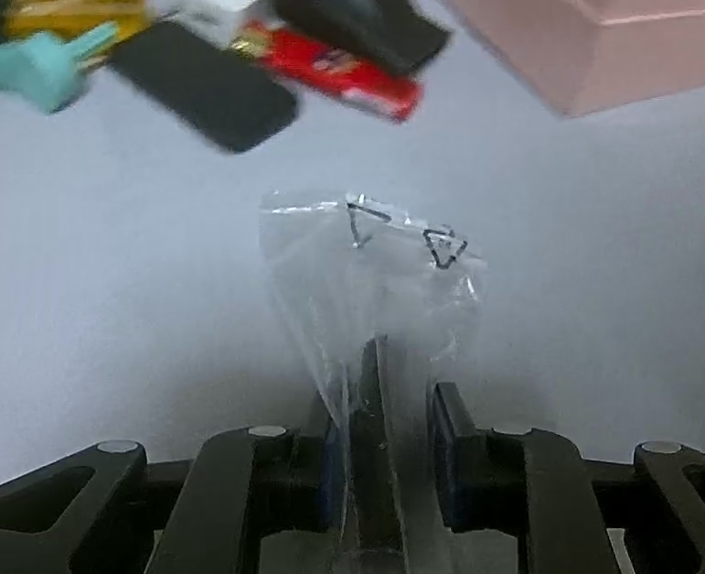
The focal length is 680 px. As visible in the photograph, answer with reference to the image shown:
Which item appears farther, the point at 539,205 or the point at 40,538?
the point at 539,205

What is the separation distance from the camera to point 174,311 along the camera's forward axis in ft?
0.64

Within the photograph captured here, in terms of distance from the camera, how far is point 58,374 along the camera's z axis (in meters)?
0.18

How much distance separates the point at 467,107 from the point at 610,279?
0.324ft

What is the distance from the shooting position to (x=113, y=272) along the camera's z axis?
201mm

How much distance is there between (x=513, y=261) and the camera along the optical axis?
22.1cm

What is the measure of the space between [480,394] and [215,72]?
0.17m

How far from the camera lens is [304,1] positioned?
26.6 centimetres

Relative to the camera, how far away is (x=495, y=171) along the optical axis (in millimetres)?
251

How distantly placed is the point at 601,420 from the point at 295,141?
0.477 feet

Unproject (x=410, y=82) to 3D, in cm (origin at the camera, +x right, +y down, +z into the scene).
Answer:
(2.3, -8.3, 27.1)

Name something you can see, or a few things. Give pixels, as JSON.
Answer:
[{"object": "clear plastic bag", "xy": [372, 273]}]

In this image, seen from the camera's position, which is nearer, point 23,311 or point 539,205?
point 23,311

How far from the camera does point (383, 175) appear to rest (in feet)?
0.79

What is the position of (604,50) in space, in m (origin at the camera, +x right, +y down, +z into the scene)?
(0.102, -0.095, 0.252)

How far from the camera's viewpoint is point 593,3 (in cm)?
23.8

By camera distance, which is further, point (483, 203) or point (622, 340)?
point (483, 203)

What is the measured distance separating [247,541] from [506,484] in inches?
1.64
